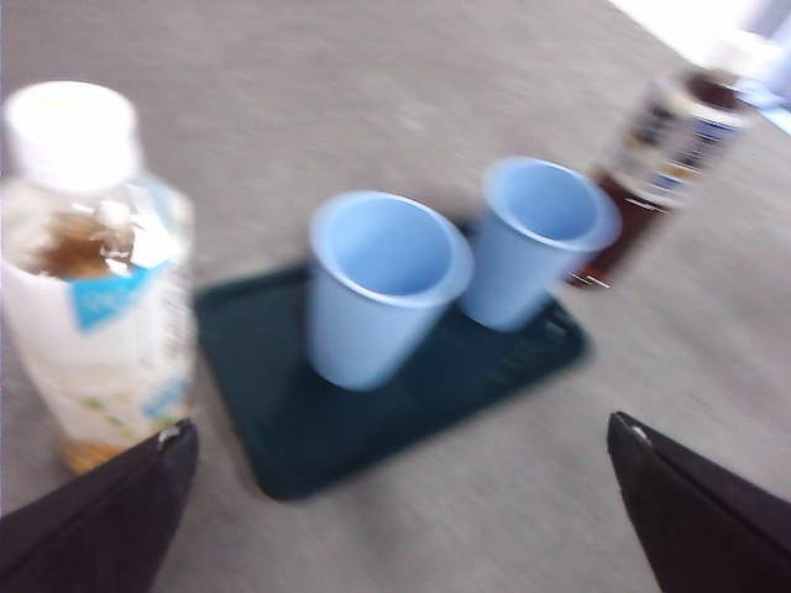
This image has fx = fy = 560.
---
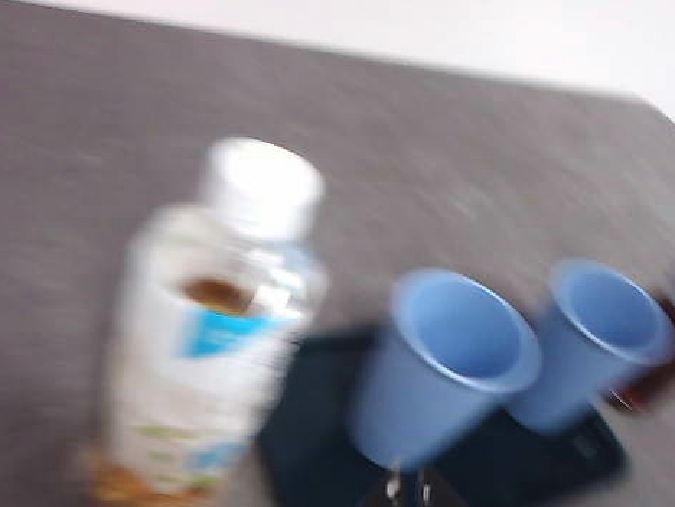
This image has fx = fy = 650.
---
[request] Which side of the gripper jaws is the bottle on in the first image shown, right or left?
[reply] Right
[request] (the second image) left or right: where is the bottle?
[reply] Left
